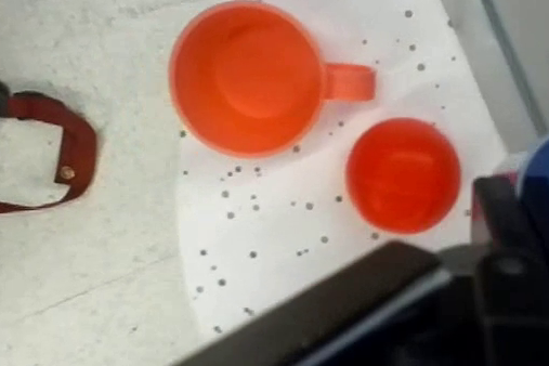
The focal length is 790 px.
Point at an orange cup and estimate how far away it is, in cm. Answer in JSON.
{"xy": [251, 76], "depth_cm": 33.0}
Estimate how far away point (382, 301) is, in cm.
10.9
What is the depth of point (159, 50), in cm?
87.5
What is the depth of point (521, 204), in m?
0.153
